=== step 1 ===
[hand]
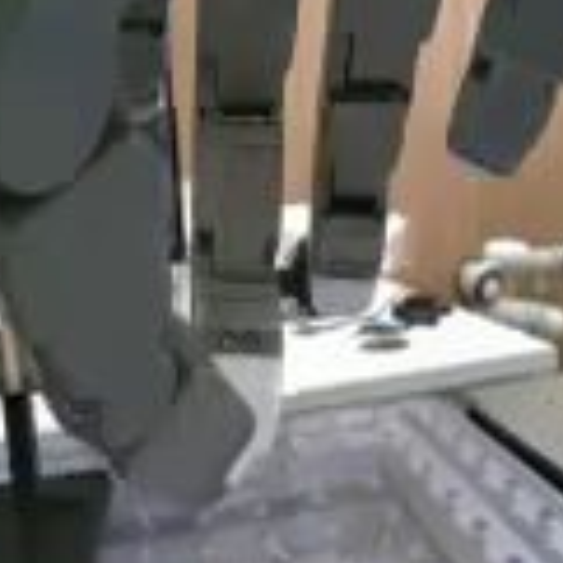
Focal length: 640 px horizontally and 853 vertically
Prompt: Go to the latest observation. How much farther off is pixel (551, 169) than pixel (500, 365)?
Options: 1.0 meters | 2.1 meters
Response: 2.1 meters

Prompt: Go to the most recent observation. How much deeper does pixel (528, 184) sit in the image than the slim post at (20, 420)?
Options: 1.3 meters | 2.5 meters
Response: 2.5 meters

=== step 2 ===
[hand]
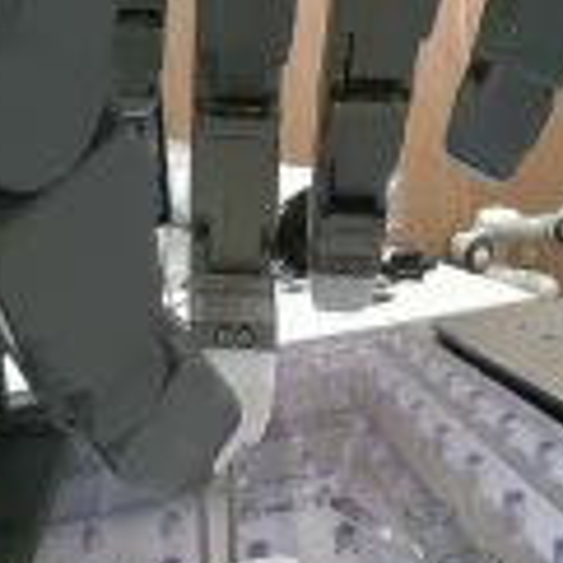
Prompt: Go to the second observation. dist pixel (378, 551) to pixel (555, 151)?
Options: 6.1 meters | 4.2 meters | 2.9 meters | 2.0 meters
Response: 2.9 meters

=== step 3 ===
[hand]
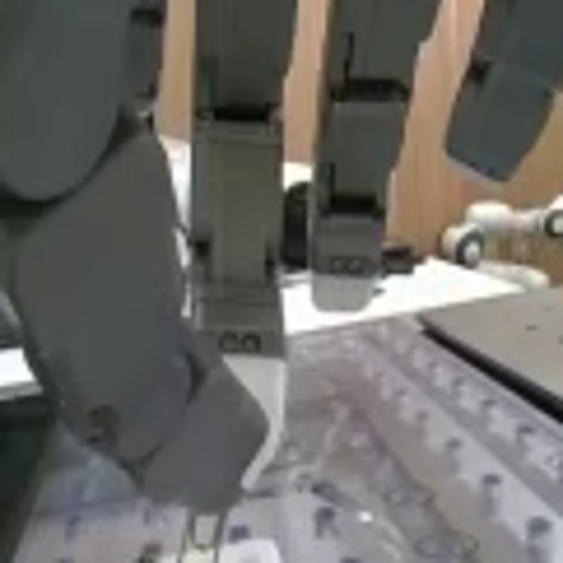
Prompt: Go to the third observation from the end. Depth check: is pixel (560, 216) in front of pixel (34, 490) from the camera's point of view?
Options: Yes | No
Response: No

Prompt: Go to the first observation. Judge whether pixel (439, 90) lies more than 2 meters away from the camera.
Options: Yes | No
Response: Yes

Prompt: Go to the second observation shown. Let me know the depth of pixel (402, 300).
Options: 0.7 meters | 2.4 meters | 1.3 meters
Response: 0.7 meters

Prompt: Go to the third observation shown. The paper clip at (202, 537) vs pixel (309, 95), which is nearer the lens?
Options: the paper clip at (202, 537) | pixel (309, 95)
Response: the paper clip at (202, 537)

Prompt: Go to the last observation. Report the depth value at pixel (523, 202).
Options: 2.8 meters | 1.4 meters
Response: 2.8 meters

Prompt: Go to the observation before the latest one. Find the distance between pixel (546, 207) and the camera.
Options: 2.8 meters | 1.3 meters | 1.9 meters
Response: 2.8 meters

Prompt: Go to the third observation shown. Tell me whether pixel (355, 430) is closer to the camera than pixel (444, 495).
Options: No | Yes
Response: No

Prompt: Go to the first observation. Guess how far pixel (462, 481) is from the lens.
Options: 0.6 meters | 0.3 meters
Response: 0.3 meters

